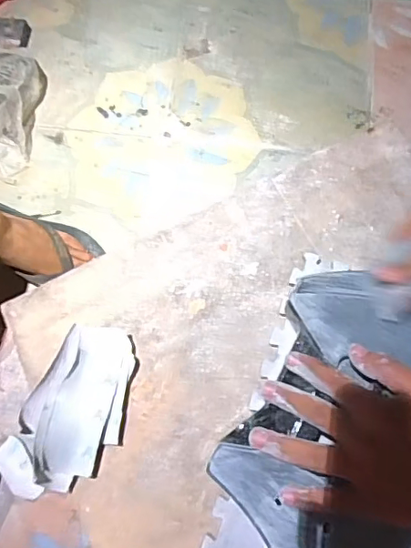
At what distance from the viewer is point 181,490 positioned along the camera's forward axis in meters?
0.47

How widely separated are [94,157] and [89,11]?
37.9cm

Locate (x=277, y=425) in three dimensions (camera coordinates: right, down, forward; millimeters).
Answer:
(60, 122, 441)

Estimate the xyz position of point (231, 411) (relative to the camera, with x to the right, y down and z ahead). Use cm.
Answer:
(2.3, 11.9, 47.7)

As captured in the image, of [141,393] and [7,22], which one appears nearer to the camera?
[141,393]

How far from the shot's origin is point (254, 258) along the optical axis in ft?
1.68

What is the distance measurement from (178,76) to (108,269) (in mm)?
672

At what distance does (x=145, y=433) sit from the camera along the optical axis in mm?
479

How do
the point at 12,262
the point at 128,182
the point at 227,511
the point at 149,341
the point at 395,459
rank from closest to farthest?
the point at 395,459, the point at 227,511, the point at 149,341, the point at 12,262, the point at 128,182

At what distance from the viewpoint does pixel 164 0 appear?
1106 millimetres

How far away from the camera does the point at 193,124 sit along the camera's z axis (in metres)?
1.02

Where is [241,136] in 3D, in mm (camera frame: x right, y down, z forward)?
(73, -279, 1008)

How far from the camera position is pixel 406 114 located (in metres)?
1.00

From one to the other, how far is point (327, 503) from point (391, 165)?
0.33 metres

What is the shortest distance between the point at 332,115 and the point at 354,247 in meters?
0.58

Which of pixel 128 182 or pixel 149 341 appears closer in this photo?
pixel 149 341

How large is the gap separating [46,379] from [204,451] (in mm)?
150

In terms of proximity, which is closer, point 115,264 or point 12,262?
point 115,264

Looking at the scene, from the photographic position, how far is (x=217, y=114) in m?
1.02

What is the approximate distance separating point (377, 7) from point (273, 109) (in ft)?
1.14

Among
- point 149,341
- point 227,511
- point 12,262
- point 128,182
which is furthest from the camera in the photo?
point 128,182

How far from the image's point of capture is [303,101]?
1006 mm

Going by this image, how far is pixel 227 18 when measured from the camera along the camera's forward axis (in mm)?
1078
